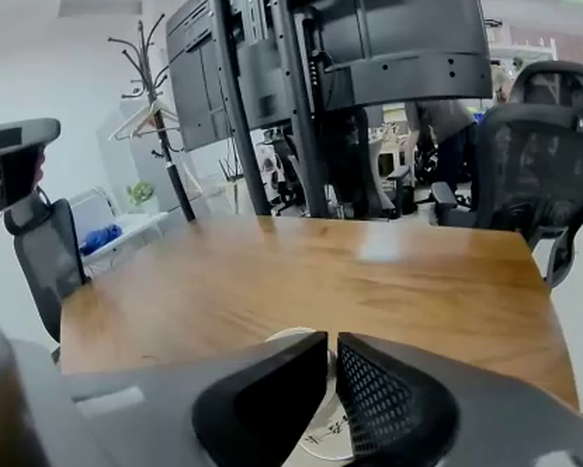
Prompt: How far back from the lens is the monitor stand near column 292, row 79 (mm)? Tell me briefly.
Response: Approximately 416mm.

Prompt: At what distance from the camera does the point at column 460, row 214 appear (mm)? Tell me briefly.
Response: 692mm, roughly.

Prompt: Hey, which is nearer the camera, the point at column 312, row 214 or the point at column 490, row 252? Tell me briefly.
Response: The point at column 490, row 252, I think.

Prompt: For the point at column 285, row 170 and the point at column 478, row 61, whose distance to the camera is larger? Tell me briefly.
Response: Looks like the point at column 285, row 170.

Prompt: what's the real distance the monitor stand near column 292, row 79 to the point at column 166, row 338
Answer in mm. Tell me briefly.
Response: Looks like 538mm.

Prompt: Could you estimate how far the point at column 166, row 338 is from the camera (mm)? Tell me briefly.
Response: The point at column 166, row 338 sits about 275mm away.

